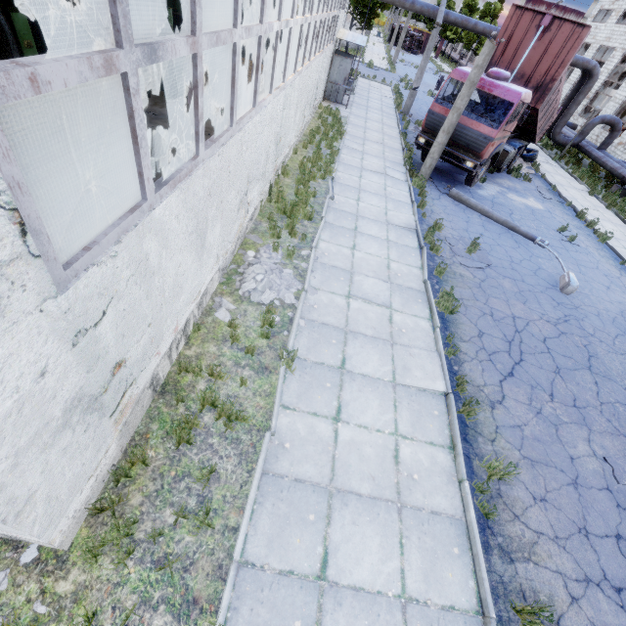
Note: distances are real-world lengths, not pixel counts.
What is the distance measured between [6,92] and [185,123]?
1190 cm

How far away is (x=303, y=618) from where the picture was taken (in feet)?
11.1

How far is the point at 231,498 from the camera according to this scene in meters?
3.99

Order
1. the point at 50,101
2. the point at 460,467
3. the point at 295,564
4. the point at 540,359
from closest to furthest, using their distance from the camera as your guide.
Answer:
the point at 295,564 → the point at 460,467 → the point at 540,359 → the point at 50,101

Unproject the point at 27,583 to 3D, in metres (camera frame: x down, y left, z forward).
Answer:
(2.69, 2.83, 3.11)

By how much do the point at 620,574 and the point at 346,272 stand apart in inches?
267

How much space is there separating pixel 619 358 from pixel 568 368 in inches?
79.8

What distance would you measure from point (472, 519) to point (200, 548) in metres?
3.61

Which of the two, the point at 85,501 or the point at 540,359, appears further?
the point at 540,359

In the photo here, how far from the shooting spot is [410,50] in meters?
57.3

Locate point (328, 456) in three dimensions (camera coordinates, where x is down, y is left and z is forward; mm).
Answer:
(2121, -224, 4633)

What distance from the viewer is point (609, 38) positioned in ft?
95.9

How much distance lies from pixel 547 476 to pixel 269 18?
26641 millimetres

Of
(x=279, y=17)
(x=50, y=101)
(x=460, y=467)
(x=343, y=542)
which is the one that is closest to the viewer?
(x=343, y=542)

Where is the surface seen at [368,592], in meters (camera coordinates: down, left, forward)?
(3.28, -0.65, 3.68)

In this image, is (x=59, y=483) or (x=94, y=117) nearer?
(x=59, y=483)

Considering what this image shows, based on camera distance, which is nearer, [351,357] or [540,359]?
[351,357]

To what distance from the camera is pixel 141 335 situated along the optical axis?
12.1 feet

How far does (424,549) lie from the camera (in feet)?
13.5

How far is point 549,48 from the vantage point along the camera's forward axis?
1234 cm

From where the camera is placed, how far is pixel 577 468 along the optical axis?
5.49 meters

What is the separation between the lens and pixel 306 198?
9875 mm

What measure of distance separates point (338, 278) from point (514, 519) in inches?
213
